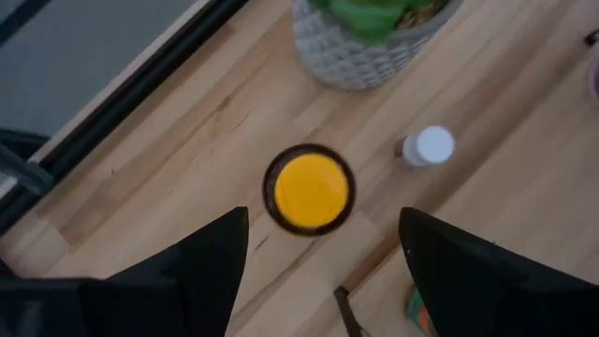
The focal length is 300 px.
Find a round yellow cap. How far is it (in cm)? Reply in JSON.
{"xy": [309, 190], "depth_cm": 19.4}
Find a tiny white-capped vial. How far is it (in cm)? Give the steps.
Location: (430, 147)
Edges: (401, 149), (455, 142)
Apparent size = sqrt((455 - 401)**2 + (149 - 142)**2) = 54 px
True size ~ 4.9 cm
Distance = focal length * true size / apparent size = 300 * 4.9 / 54 = 27.2 cm
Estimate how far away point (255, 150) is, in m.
0.331
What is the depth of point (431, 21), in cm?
21.3
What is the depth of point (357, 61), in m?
0.250
